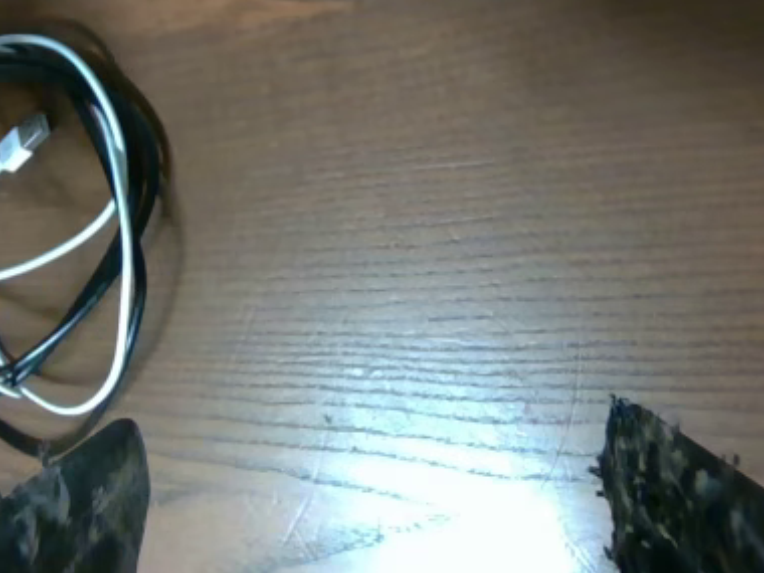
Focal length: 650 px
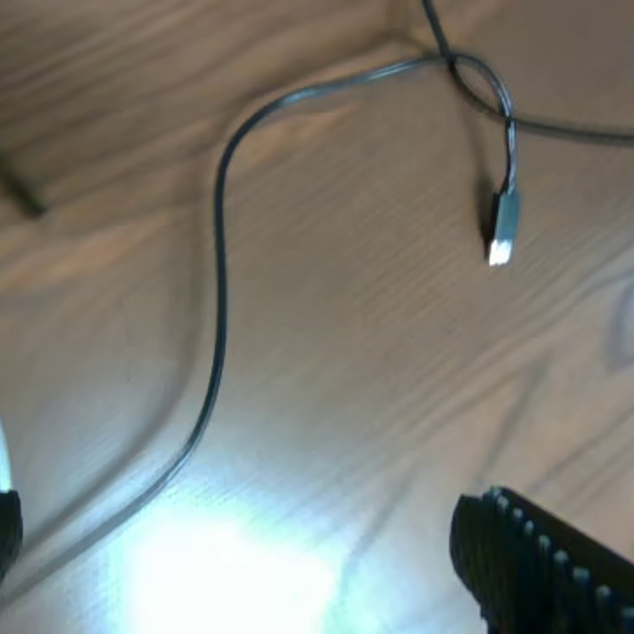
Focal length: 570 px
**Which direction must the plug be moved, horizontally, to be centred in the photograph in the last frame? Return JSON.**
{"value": "left"}

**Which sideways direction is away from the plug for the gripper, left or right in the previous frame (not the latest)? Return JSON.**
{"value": "right"}

